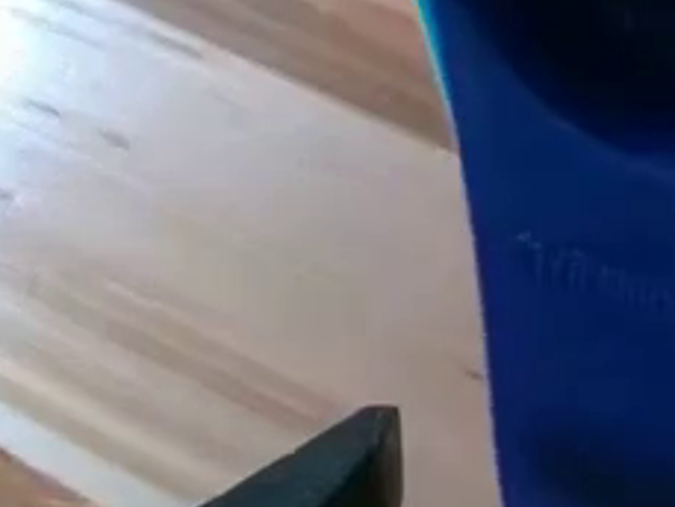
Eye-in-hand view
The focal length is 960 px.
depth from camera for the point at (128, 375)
0.191m
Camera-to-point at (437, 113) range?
0.166m
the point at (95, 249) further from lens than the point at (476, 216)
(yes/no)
yes
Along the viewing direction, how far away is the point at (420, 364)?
0.166m
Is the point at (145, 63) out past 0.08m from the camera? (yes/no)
yes
